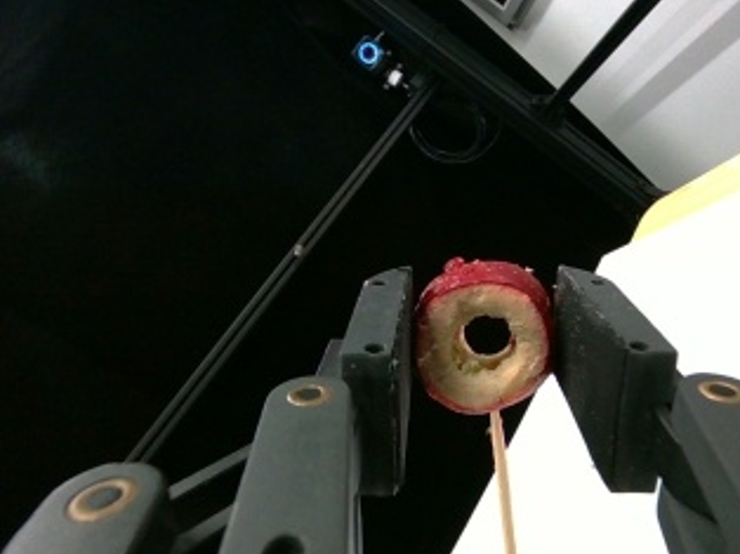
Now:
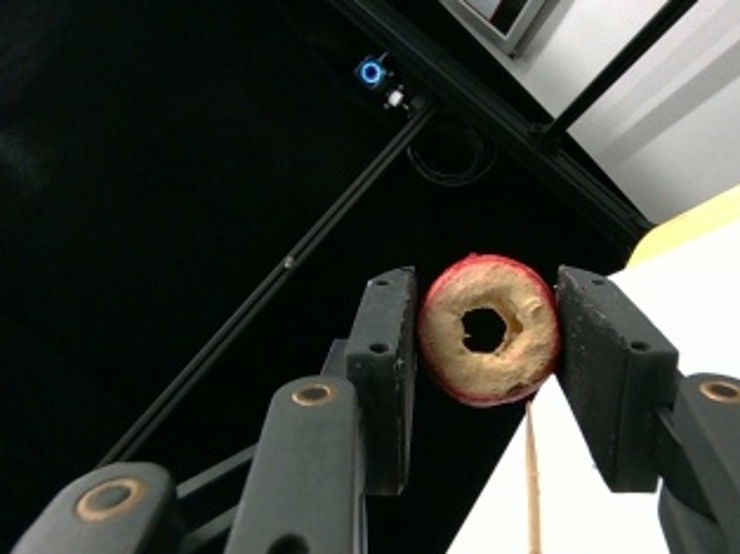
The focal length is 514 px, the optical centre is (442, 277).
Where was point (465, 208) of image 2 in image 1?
[471, 185]
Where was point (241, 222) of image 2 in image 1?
[249, 213]
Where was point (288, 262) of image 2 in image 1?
[298, 250]
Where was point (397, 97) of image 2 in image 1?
[396, 77]
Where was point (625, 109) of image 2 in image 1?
[630, 74]
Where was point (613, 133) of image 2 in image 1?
[618, 99]
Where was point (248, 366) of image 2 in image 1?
[266, 354]
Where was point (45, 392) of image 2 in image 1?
[73, 389]
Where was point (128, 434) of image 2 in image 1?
[155, 426]
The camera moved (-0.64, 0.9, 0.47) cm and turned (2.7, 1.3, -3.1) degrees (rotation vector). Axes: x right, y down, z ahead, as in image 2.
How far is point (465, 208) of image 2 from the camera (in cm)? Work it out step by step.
In image 1: (471, 185)
Lens distortion: small
Corrected for the turn = (471, 185) rotated by (-2.7, -1.3, 3.1) degrees = (463, 211)
Parallax in y = 211 - 208 = 3 px, too small to triangulate
Estimated depth ≈ 147.6 cm
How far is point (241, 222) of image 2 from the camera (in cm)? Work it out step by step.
In image 1: (249, 213)
Lens distortion: small
Corrected for the turn = (249, 213) rotated by (-2.7, -1.3, 3.1) degrees = (240, 226)
Parallax in y = 226 - 222 = 4 px, too small to triangulate
Estimated depth ≈ 123.9 cm
